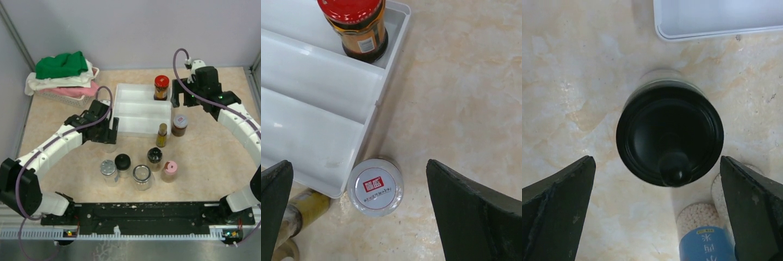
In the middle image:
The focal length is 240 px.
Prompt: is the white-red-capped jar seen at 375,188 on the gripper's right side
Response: yes

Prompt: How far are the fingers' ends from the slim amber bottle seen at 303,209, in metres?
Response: about 0.147 metres

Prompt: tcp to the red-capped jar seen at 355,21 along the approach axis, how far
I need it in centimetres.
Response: about 14.3 centimetres

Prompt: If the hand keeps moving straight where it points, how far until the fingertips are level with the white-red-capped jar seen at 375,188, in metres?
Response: about 0.036 metres

